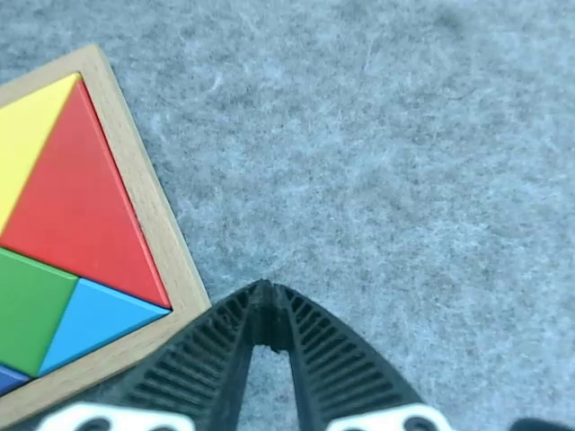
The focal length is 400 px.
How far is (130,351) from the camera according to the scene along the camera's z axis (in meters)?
0.129

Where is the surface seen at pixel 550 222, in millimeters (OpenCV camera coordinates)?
(85, 2, 137)

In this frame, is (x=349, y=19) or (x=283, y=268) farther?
(x=349, y=19)

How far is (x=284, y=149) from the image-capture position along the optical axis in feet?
0.490

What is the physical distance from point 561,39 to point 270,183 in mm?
122

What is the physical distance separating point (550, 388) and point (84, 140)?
17.5 cm

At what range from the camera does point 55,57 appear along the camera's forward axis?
0.541 feet

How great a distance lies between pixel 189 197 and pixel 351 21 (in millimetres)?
93

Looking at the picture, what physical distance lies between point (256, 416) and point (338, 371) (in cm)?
5.4

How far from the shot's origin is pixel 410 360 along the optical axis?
0.428 feet

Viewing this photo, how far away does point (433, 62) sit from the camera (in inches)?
6.02

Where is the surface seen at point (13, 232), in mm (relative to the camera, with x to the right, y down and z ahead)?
(-97, 6, 139)

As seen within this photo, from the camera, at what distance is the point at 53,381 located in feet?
0.420

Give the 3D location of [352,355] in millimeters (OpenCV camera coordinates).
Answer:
(13, 33, 95)

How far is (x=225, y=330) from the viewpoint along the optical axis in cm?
10.3

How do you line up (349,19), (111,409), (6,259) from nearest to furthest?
(111,409)
(6,259)
(349,19)

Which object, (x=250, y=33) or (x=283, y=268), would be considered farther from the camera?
(x=250, y=33)

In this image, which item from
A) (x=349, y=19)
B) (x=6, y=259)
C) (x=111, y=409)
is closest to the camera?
(x=111, y=409)

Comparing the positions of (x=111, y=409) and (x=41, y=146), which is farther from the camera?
(x=41, y=146)

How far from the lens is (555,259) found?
13.4 cm

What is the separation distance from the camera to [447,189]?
0.142 metres

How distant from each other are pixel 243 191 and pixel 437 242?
70 mm

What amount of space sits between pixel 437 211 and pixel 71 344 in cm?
12.8
